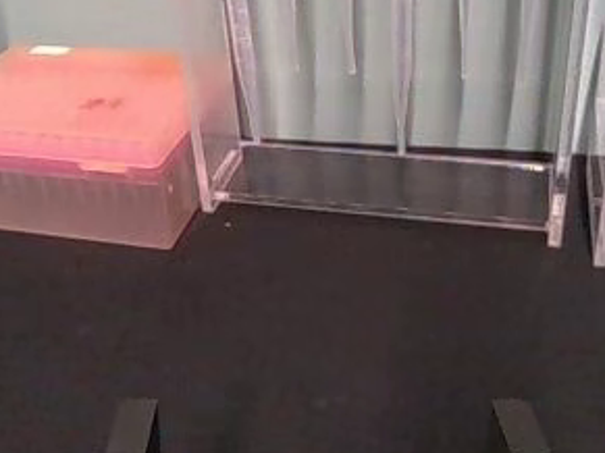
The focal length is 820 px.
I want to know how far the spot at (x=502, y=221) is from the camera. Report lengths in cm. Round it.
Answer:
About 34 cm.
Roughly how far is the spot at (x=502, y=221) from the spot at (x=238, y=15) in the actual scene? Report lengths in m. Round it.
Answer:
It comes to 0.15 m.
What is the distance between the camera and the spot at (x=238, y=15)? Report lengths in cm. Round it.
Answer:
Estimated at 37 cm.
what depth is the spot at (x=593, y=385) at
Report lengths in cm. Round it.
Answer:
The spot at (x=593, y=385) sits about 27 cm away.
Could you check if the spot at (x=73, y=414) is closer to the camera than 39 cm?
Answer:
Yes.
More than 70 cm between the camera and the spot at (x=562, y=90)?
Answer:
No.
